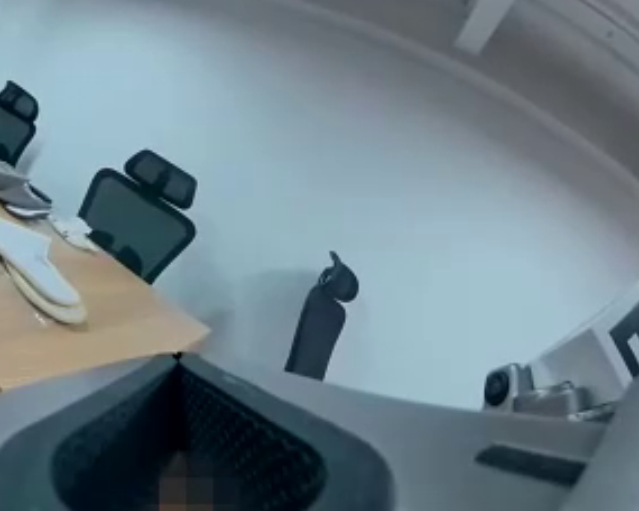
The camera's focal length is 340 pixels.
Relative to the camera, the point at (131, 252) sits at a depth of 1.29 metres.
The point at (144, 234) and the point at (440, 391) sit about 1.69 metres from each other.
When the point at (440, 391) and the point at (131, 196) are compared by camera distance, the farther is the point at (440, 391).
Given the point at (164, 312) and the point at (144, 234), the farther one from the lens is the point at (144, 234).
The point at (106, 200) lies at roughly 1.25 metres from the camera.
The estimated depth of the point at (16, 90) from the camera is 1.31 metres.
